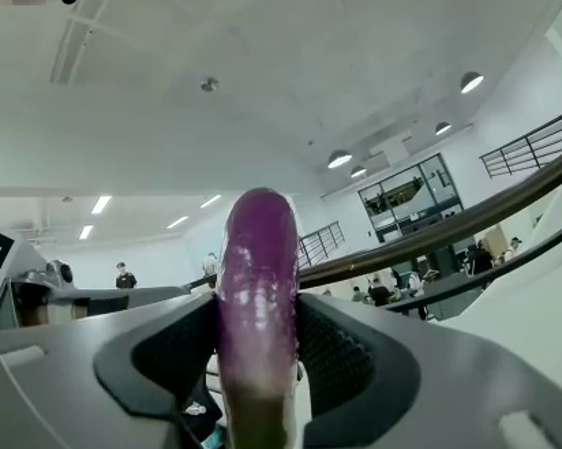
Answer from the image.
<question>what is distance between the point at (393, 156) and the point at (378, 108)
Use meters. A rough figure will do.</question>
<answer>2.0</answer>
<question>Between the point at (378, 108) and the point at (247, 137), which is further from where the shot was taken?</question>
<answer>point at (378, 108)</answer>
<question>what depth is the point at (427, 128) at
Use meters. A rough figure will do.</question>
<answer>5.2</answer>
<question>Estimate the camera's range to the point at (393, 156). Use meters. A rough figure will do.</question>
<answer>5.6</answer>
